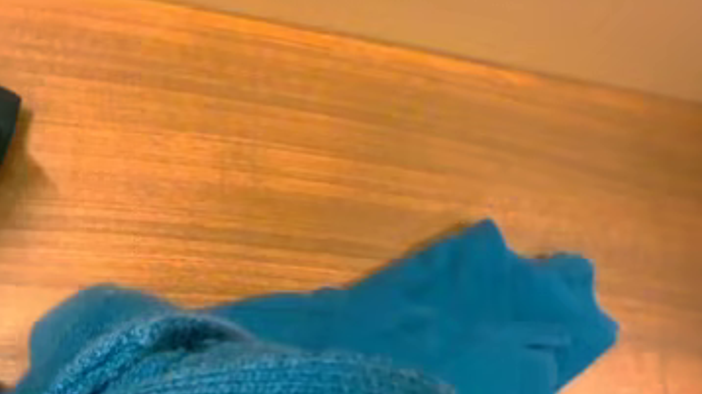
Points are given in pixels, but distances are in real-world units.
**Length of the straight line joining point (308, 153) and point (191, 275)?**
0.153 metres

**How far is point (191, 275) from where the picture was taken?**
0.460 metres

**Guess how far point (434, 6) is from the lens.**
0.602 metres

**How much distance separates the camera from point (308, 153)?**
0.549 metres

